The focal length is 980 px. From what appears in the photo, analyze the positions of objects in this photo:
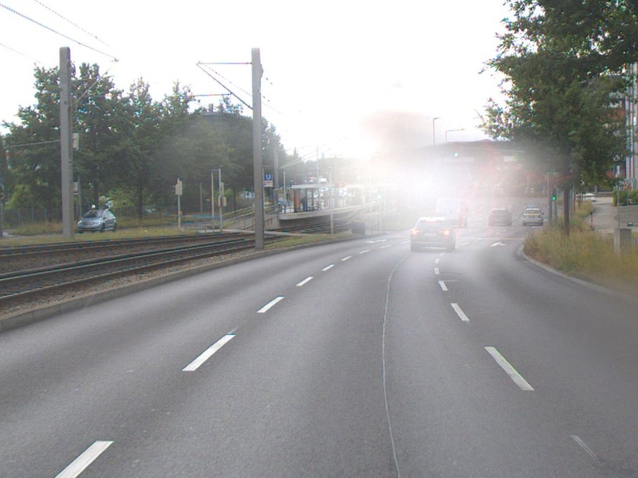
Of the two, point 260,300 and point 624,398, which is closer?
point 624,398

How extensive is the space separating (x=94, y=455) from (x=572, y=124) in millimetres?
30726

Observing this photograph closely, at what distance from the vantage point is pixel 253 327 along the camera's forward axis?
13.5m

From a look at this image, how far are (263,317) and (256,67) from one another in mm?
25015

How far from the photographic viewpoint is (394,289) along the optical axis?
20345 millimetres

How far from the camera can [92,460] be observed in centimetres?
624

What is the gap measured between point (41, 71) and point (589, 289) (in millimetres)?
57145

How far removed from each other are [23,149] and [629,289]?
5680 centimetres

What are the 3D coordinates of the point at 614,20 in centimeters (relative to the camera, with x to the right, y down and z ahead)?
(716, -506, 2325)

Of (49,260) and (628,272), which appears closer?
(628,272)

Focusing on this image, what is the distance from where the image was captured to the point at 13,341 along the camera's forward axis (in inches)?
472

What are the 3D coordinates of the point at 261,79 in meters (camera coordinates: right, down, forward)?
(-2.27, -6.05, 38.84)

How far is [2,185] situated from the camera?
6229 cm

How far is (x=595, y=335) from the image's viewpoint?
12803mm

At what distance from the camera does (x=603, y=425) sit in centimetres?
723

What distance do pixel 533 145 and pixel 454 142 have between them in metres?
28.2

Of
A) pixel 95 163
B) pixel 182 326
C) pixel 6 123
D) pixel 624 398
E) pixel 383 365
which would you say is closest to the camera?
pixel 624 398

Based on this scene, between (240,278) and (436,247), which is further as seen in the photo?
(436,247)

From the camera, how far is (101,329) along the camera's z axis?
13.4 metres

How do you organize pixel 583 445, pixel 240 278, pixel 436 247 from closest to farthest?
pixel 583 445, pixel 240 278, pixel 436 247

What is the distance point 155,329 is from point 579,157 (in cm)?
2439

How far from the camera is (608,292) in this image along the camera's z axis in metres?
19.6

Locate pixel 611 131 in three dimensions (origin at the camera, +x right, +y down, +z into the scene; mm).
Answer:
(10758, -3774, 35299)
